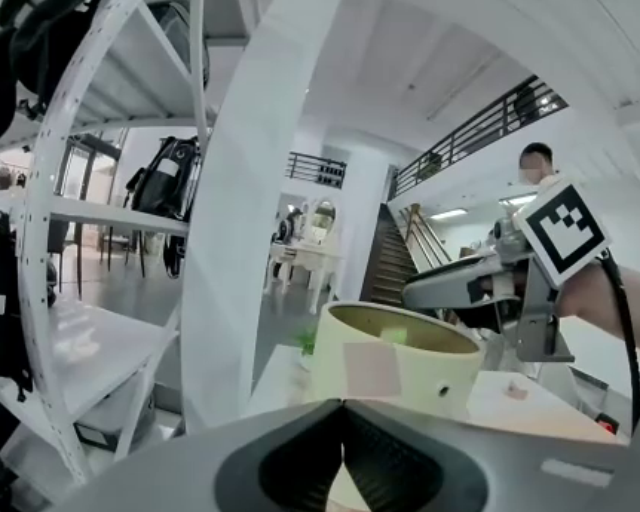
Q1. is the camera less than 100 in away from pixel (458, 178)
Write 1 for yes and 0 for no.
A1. 0

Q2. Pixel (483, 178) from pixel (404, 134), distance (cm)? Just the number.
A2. 307.1

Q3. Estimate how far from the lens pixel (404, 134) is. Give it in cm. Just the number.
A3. 545.9

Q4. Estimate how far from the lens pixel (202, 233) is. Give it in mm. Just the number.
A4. 649

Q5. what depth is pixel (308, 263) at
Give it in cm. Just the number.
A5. 285.4

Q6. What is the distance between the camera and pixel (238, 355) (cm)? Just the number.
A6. 66.5

